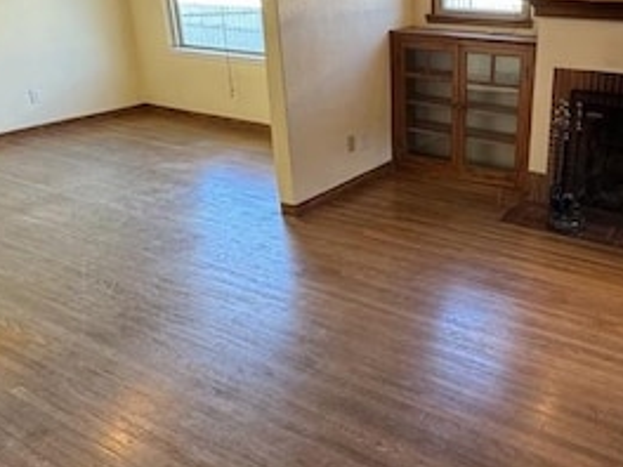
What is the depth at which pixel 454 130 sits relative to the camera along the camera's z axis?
4575 millimetres

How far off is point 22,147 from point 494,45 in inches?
174

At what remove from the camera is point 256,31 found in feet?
19.8

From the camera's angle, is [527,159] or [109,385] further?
[527,159]

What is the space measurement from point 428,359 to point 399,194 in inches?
82.2

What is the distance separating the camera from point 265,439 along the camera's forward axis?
2360mm

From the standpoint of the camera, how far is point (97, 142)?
6.25m

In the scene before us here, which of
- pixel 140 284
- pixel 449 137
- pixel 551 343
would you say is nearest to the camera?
pixel 551 343

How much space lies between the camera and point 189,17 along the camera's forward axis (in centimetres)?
655

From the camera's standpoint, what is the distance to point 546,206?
406 cm

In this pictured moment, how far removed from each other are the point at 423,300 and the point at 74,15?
17.0 ft

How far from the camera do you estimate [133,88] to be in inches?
287

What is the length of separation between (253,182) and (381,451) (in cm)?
308

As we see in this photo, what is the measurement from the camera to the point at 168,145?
606 centimetres

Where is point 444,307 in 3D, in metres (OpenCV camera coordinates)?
(0.71, 0.38, 3.03)

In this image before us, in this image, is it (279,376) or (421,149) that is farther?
(421,149)

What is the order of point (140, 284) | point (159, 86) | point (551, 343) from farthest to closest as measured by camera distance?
point (159, 86), point (140, 284), point (551, 343)

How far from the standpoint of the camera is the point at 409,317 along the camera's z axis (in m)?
2.99

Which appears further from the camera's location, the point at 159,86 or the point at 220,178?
the point at 159,86

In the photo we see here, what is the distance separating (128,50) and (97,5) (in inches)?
21.7

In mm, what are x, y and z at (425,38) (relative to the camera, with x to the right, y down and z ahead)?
(901, -1507, 4413)

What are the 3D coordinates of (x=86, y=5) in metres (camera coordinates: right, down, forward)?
(-2.17, -2.35, 6.64)

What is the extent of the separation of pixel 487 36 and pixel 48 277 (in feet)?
10.4
